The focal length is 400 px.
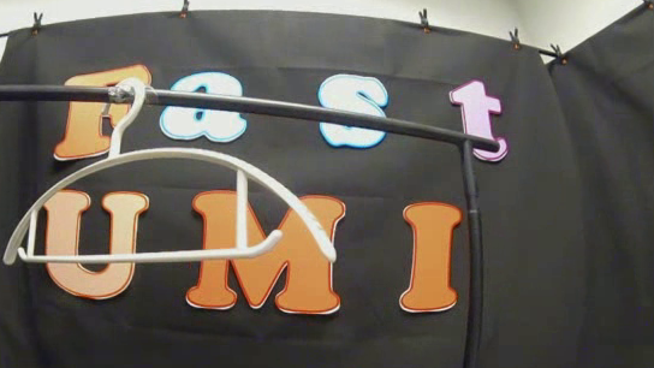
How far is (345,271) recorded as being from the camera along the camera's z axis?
96.5cm

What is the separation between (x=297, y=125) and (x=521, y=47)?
1.117 m

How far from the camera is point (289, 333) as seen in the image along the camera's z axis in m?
0.891

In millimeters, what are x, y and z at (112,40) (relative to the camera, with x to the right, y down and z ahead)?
(-721, -604, 1126)

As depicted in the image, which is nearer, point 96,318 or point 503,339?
point 96,318

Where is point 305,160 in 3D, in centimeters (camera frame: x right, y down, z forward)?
(-5.6, -7.3, 106.0)

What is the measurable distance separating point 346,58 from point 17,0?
7.851 ft

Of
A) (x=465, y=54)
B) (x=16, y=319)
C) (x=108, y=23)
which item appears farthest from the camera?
(x=465, y=54)

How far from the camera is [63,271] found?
857mm

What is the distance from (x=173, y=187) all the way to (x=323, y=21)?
0.865m

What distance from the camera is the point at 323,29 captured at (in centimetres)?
128.0

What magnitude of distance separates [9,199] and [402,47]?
1425 millimetres

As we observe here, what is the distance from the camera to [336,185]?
3.423 ft

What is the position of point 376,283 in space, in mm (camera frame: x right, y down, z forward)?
(138, 285, 966)

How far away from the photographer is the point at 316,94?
115.3 centimetres

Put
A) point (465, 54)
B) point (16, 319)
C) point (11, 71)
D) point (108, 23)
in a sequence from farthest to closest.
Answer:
point (465, 54)
point (108, 23)
point (11, 71)
point (16, 319)

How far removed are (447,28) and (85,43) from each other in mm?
1377

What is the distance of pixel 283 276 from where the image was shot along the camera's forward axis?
94.0 cm

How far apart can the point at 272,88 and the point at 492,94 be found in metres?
0.784

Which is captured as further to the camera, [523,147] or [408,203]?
[523,147]

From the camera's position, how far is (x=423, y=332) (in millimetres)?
938

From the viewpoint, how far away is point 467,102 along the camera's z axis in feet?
4.051

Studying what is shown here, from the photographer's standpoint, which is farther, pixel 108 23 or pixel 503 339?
pixel 108 23
